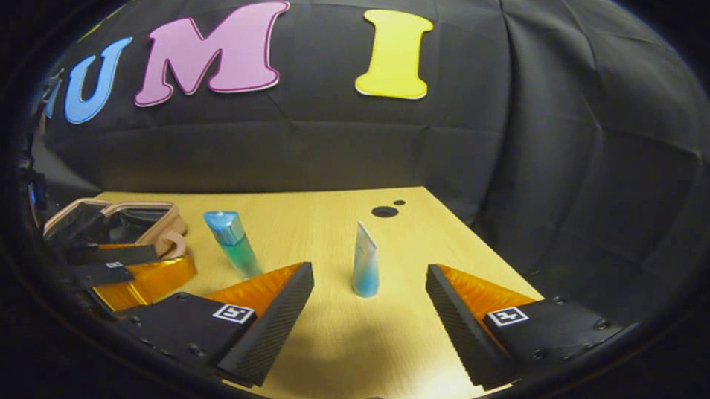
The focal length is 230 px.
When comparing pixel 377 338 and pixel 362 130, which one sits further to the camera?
pixel 362 130

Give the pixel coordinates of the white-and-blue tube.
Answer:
[365, 269]

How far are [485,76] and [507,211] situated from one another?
1.565 ft

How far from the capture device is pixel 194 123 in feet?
1.253

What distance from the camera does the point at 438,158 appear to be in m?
0.558

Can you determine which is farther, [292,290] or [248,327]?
[292,290]

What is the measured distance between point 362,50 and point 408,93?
15.5 cm

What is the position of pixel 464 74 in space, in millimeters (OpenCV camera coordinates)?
(263, -346, 416)

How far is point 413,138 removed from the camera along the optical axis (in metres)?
0.512

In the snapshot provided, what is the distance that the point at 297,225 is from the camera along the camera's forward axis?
0.397 metres

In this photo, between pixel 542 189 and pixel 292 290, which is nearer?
pixel 292 290

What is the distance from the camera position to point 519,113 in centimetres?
47.4

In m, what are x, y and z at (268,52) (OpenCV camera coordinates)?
(-0.182, -0.330, 0.324)

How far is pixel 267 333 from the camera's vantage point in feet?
0.222

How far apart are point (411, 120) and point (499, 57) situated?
36.6cm

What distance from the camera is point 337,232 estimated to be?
38.0 cm

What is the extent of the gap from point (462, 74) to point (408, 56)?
15.1 centimetres

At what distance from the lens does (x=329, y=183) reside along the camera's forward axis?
1.809 feet
